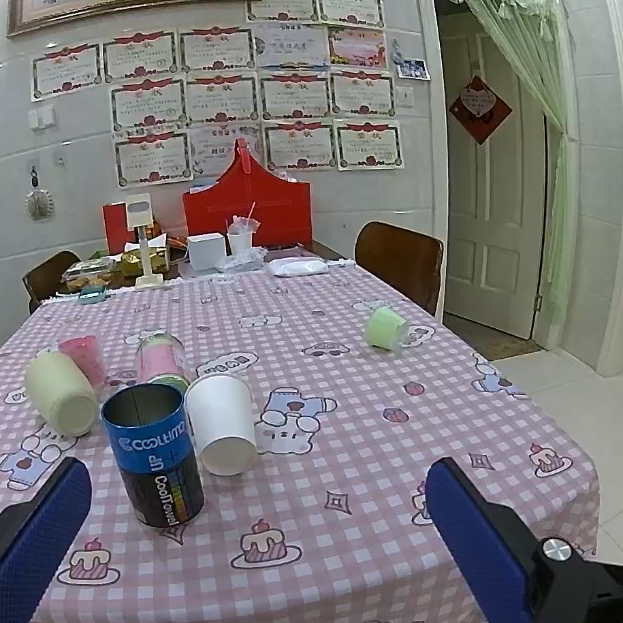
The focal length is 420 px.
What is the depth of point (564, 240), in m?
1.749
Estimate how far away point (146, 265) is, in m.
1.050
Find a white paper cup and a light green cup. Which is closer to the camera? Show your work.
White paper cup: at (218, 403), depth ≈ 40.3 cm
Light green cup: at (385, 329), depth ≈ 58.5 cm
Comparison: 40.3 < 58.5
Closer to the camera: white paper cup
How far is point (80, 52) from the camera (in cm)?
117.4
